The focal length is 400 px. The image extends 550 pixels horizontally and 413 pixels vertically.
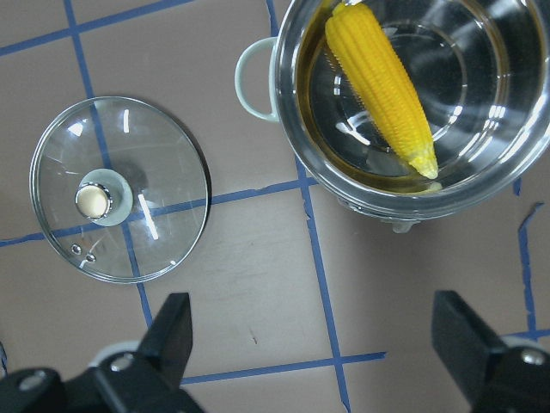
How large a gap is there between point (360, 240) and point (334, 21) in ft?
0.819

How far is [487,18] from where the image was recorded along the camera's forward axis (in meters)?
0.362

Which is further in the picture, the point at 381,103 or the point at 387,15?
the point at 387,15

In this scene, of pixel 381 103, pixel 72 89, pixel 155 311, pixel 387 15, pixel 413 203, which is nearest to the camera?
pixel 413 203

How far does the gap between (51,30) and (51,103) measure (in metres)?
0.087

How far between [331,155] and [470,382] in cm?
28.3

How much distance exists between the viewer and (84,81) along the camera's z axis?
0.494m

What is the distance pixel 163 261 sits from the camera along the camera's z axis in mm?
524

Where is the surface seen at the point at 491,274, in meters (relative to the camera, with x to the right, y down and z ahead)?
(0.249, 0.082, 0.478)

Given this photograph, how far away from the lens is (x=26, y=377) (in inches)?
3.60

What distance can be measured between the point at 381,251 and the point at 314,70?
0.750 feet

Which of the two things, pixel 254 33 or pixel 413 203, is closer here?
pixel 413 203

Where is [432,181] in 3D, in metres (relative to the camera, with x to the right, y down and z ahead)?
(0.142, -0.023, 0.380)

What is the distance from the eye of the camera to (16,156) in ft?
1.712

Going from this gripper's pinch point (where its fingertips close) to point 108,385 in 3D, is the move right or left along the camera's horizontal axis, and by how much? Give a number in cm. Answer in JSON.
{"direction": "left", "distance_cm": 5.0}

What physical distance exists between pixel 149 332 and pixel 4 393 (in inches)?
1.42

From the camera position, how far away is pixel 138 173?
50.8 cm

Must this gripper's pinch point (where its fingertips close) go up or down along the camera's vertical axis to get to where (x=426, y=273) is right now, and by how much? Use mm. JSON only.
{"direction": "down", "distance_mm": 44}

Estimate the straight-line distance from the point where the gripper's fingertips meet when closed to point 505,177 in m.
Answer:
0.252

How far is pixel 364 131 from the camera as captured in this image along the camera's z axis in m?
0.428

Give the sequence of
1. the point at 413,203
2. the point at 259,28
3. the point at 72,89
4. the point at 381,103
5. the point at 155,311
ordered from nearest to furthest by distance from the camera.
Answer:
the point at 413,203 < the point at 381,103 < the point at 259,28 < the point at 72,89 < the point at 155,311

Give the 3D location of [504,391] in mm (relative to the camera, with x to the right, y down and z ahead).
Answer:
(45, 38, 81)

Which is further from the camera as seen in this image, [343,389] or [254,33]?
[343,389]

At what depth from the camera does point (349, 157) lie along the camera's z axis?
419 mm

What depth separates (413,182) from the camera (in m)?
0.382

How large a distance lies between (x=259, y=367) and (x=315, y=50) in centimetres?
39.8

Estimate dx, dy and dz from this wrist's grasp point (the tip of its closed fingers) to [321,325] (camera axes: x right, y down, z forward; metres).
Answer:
(0.039, 0.115, 0.354)
